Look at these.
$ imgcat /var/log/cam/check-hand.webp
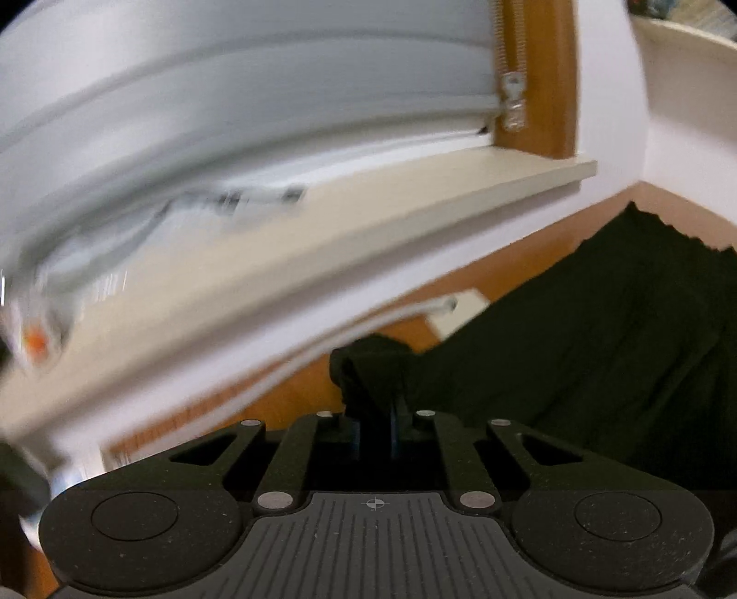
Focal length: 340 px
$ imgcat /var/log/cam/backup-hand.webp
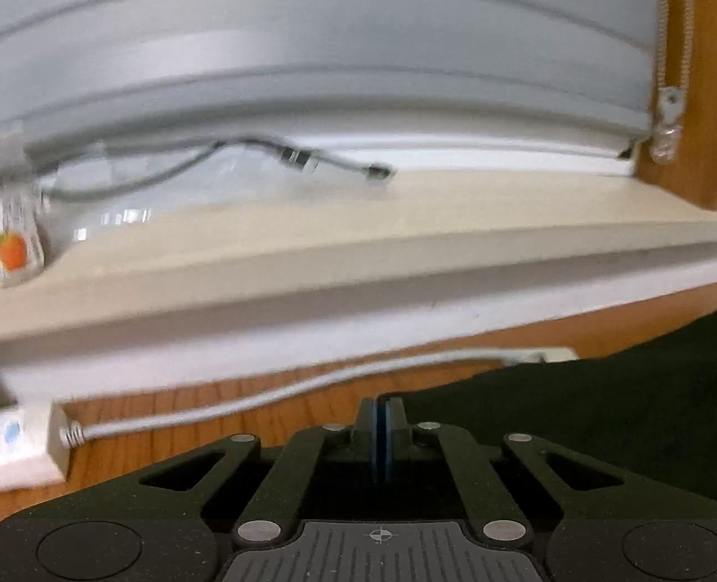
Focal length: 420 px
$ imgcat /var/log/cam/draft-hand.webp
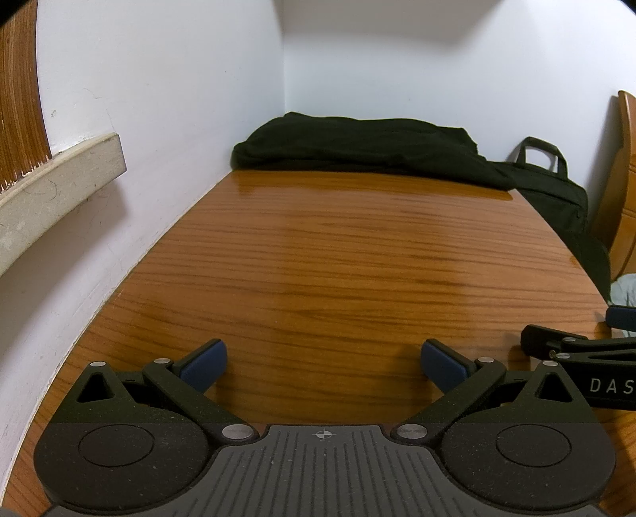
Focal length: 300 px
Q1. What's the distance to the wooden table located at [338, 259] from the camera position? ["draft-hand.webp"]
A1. 0.238 meters

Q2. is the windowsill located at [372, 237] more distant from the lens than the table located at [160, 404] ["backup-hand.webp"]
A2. nope

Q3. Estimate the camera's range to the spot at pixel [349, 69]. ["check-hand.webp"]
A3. 0.295 meters

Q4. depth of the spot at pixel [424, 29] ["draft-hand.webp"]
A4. 0.562 meters

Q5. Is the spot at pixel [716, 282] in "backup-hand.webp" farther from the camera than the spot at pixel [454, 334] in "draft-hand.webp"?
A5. yep

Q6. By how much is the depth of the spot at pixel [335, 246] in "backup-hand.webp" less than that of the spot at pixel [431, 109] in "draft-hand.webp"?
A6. 0.479 meters

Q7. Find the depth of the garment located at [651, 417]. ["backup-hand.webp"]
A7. 0.225 meters

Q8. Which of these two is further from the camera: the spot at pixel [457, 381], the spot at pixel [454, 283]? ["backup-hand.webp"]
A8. the spot at pixel [454, 283]

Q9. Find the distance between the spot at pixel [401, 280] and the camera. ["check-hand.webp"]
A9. 0.356 meters

